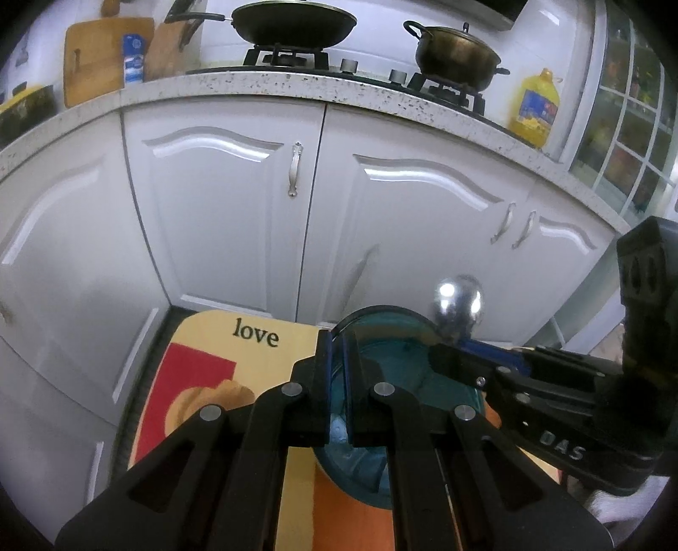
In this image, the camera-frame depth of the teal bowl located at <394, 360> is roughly 16.3 centimeters.
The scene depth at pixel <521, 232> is 48.7 centimeters.
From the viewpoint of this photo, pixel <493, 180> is 41.6 centimeters away.
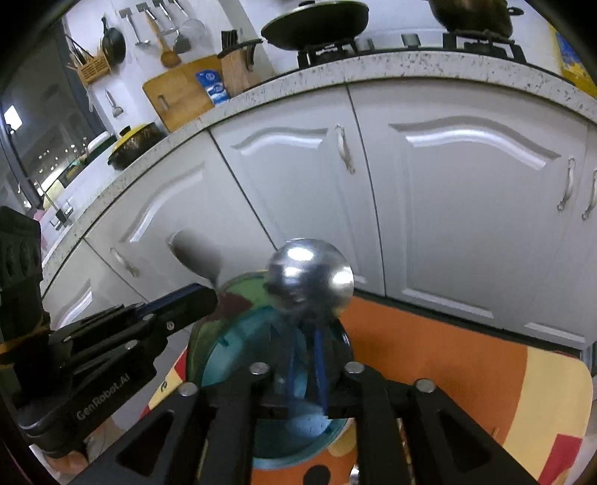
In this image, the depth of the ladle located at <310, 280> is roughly 12.6 centimeters.
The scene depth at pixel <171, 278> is 60.5 centimeters.
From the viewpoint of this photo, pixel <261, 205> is 74.6 centimeters away.
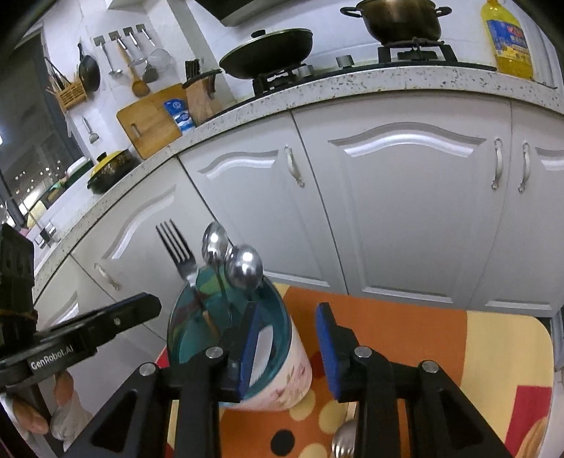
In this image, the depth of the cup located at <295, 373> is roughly 15.8 centimeters.
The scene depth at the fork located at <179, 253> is 19.6 centimeters.
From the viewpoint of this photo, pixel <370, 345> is 22.2 centimeters away.
